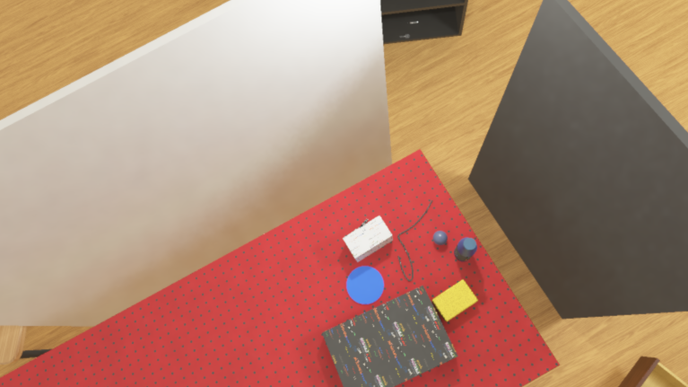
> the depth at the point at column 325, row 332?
45.6 inches.
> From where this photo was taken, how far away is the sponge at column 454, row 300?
45.8 inches.
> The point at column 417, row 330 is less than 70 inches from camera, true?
Yep.
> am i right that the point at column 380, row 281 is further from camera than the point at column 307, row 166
Nope.
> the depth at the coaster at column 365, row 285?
48.5 inches.
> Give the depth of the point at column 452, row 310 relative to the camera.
45.5 inches.
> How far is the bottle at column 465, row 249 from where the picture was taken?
43.6 inches.
